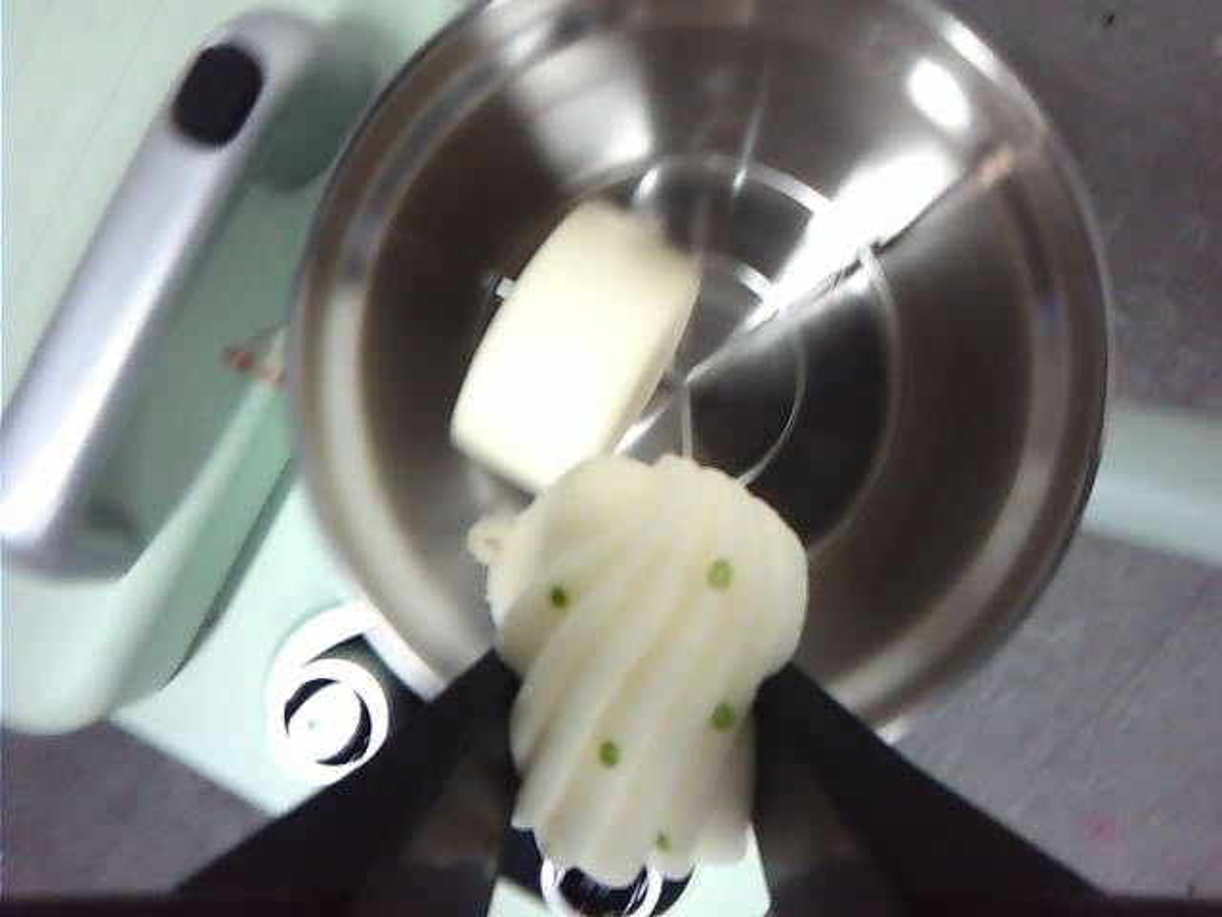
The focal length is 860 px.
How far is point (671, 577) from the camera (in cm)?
10.4
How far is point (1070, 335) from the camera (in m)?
0.163
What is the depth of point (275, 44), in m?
0.179
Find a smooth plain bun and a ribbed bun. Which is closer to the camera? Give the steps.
Smooth plain bun: pixel (573, 344), depth ≈ 17.8 cm
Ribbed bun: pixel (650, 660), depth ≈ 10.2 cm
Comparison: 10.2 < 17.8
Closer: ribbed bun
